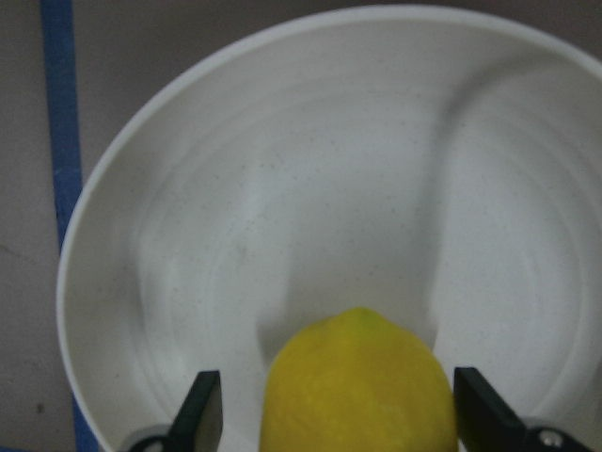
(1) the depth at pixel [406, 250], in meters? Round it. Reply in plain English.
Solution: Roughly 0.14 m from the viewpoint.
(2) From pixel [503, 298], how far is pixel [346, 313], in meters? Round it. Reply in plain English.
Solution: It's about 0.06 m.
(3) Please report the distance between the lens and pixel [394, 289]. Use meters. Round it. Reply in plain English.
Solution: Somewhere near 0.15 m.
